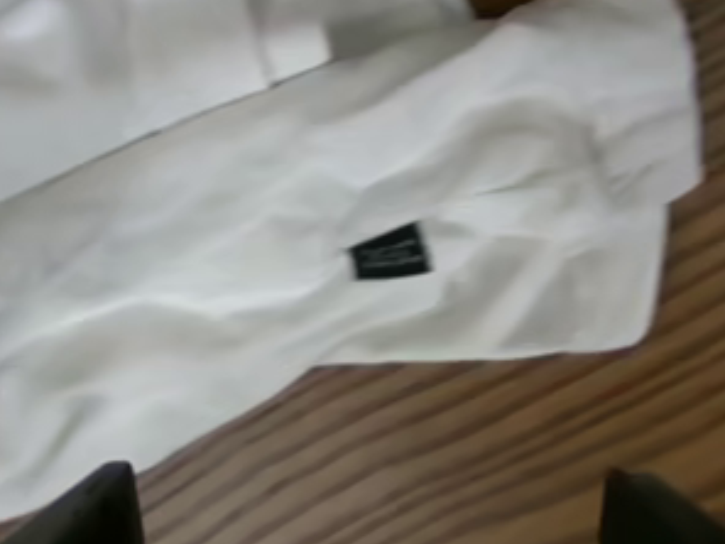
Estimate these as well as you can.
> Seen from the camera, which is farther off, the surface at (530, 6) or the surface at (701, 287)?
surface at (701, 287)
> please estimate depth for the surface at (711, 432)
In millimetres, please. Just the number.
210
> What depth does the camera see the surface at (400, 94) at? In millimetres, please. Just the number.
154
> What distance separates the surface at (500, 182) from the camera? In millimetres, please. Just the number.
162
